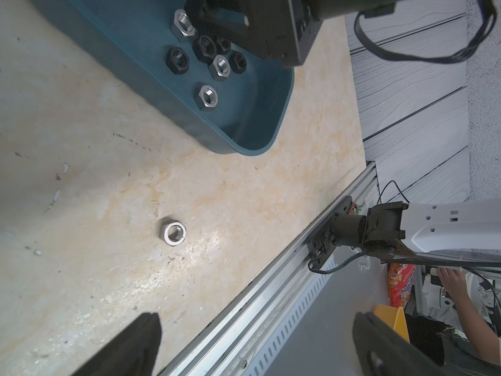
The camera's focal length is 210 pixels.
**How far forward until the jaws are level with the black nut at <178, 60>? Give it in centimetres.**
About 20.5 centimetres

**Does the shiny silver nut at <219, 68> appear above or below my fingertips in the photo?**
Above

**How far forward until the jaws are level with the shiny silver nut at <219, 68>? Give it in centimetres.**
About 24.4 centimetres

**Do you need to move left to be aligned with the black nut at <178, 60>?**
Yes

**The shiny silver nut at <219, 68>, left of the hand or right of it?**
Left

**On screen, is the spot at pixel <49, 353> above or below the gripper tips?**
Below

